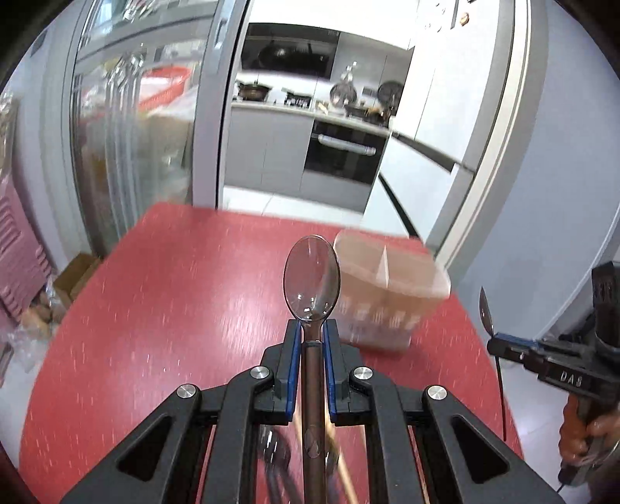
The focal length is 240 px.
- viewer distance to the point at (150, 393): 205 millimetres.
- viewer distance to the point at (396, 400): 63 millimetres.
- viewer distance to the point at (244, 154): 1816 millimetres.
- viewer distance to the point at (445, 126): 604 millimetres.
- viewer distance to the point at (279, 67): 1684 millimetres.
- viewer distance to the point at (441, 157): 637 millimetres.
